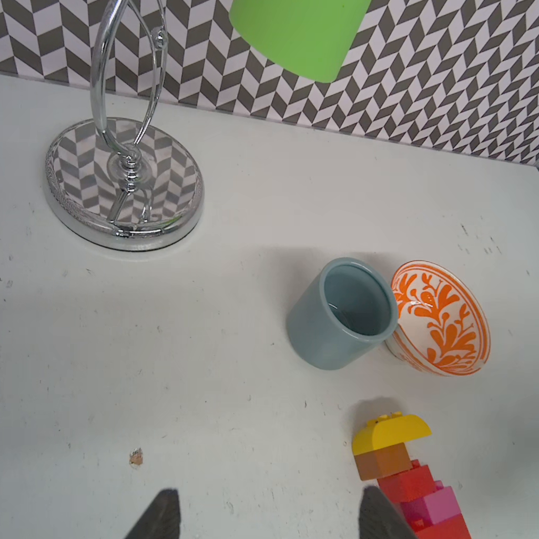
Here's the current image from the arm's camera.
Input: I'm aiming for the orange-patterned bowl near x=440, y=339: left or right from here?
Options: right | left
Output: right
Input: Can you tell how far the orange-patterned bowl near x=440, y=339 is from the camera?
Options: 72.7 cm | 38.2 cm
Output: 38.2 cm
Input: Distance the end effector must still advance to come level with the blue-grey cup near x=328, y=315?
Options: 5.7 cm | 12.3 cm | 8.4 cm | 18.1 cm
Output: 18.1 cm
